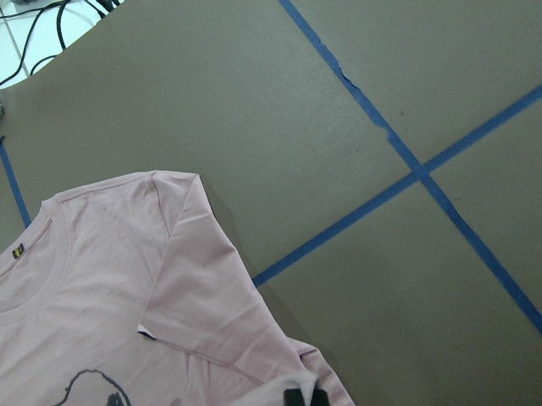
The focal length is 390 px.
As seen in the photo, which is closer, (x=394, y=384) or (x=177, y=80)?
(x=394, y=384)

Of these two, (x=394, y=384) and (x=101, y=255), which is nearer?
(x=394, y=384)

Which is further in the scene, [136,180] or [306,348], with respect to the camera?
[136,180]

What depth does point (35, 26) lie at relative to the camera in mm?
699

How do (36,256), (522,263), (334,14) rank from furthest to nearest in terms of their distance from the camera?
(36,256), (334,14), (522,263)

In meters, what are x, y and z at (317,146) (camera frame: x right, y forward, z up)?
(0.045, 0.394, 0.055)

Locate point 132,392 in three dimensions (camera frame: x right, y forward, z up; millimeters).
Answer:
(-138, 386, -189)

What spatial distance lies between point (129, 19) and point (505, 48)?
0.433 m

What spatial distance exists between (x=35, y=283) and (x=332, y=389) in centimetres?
34.9

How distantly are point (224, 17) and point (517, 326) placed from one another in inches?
17.03

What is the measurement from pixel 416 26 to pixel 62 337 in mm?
494

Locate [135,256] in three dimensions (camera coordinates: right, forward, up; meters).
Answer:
(-0.147, 0.421, -0.059)

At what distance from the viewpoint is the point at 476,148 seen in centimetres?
35.2

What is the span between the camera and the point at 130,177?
0.445 m

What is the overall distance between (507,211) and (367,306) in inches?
5.71

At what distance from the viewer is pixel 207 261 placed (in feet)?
1.289

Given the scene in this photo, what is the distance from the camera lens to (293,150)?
1.312ft

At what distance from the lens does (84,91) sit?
0.495 m

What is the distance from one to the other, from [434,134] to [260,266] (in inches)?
8.11

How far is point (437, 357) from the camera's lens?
323 millimetres

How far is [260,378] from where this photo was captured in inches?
14.03

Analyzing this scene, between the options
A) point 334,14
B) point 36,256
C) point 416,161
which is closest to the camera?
point 416,161

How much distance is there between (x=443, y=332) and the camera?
32.6 cm
